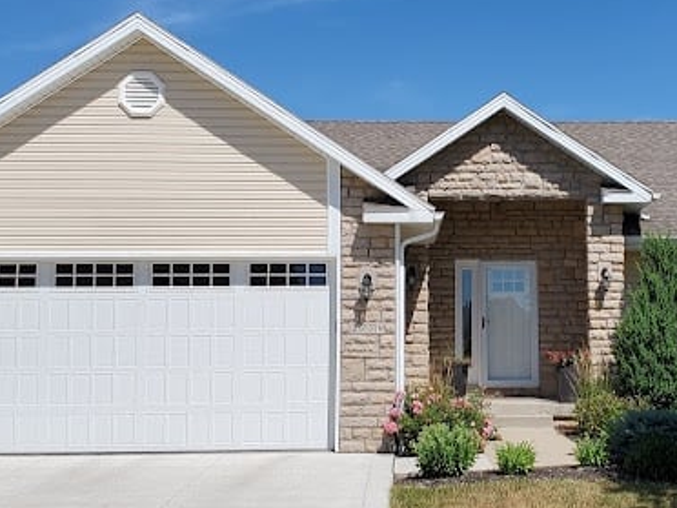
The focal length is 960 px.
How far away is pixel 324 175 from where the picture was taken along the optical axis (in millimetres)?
12495

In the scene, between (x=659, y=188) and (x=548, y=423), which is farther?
(x=659, y=188)

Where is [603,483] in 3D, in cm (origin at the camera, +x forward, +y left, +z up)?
(970, -275, -239)

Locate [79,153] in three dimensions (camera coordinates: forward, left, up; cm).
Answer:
(1278, 323, 126)

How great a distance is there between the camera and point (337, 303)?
40.7 ft

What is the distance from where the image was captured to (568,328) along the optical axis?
16095 millimetres

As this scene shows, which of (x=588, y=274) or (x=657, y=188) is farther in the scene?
(x=657, y=188)

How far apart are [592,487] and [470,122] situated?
665 centimetres

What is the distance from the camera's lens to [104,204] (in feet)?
41.8

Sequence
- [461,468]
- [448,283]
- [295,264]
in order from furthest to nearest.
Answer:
[448,283] > [295,264] > [461,468]

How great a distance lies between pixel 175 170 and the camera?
12650 millimetres

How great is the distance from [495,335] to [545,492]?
7399 mm

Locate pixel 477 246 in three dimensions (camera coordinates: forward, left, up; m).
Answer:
(16.52, -2.42, 0.13)

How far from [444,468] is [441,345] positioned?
6363mm

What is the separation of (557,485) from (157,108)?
690cm

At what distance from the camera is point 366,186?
12470 mm

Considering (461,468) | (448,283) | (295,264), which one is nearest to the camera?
(461,468)

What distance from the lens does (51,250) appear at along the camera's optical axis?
12.7 metres

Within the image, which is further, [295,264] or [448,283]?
[448,283]

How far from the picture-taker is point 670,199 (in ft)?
55.6

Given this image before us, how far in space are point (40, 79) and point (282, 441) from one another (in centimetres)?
542

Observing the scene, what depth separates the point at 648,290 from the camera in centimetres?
1413

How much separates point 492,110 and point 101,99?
5519 mm
